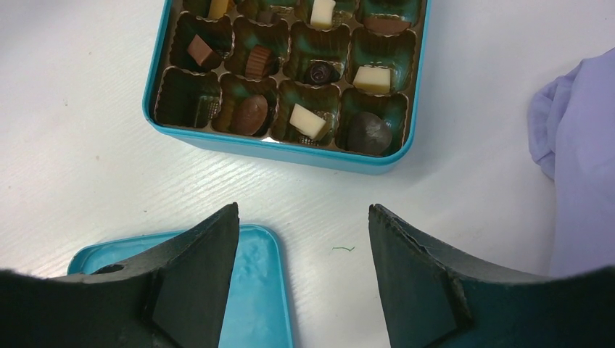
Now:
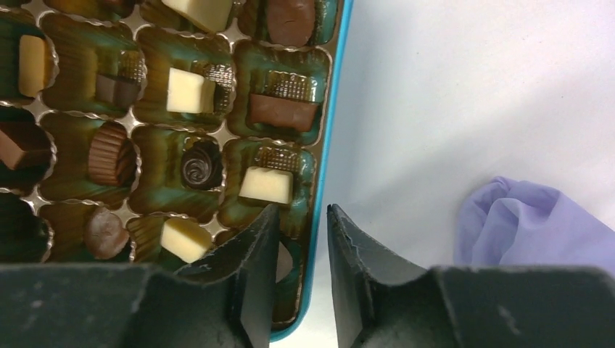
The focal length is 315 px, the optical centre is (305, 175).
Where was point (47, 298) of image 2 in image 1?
on the gripper
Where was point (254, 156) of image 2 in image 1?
[364, 60]
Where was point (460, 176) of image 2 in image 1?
[527, 81]
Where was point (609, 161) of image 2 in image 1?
out of view
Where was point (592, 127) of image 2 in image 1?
out of view
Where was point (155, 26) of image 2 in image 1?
out of view
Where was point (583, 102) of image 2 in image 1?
out of view
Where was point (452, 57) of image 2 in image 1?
out of view
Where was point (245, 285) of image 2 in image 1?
on the gripper
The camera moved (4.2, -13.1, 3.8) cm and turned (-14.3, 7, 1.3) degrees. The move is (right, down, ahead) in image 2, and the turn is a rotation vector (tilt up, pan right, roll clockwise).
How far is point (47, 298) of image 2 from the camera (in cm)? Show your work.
In image 1: it moves with the camera, so can't triangulate
Depth ≈ 3.2 cm
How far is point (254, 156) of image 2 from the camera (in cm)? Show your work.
In image 1: (364, 60)
Lens distortion: small
Without the rotation = (364, 60) rotated by (14.3, -7, -1.3) degrees = (326, -39)
Shift in y = -39 − 156 = -195 px
Pixels from centre = -39 − 175 = -214 px
Depth = (focal length × move down − pixels from centre × move ahead) / shift = (315 × (-13.1) − (-214) × 3.8) / (-195) = (-4126.5 − (-813.2)) / (-195) = -3313.3 / (-195) = 17.0 cm
